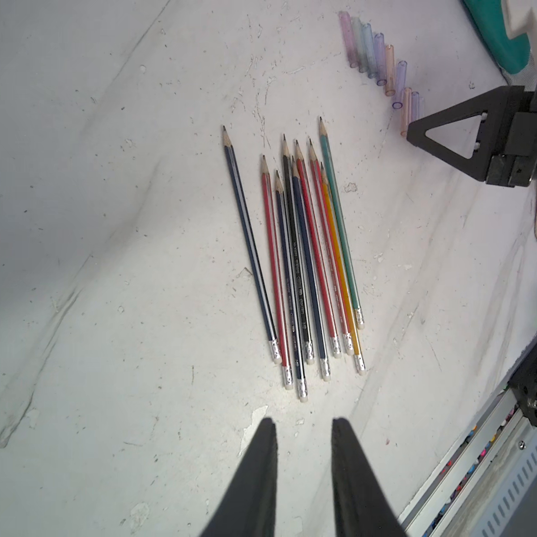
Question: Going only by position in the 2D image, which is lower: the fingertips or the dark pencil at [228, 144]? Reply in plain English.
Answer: The fingertips are lower in the 2D image.

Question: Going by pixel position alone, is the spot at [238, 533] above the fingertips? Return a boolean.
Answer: False.

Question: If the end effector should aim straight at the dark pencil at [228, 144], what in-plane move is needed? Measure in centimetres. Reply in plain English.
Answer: Depth aside, aligning with the dark pencil at [228, 144] needs a move of 6.5 cm left and 5.9 cm up.

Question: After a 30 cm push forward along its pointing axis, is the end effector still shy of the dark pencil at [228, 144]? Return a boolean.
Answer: false

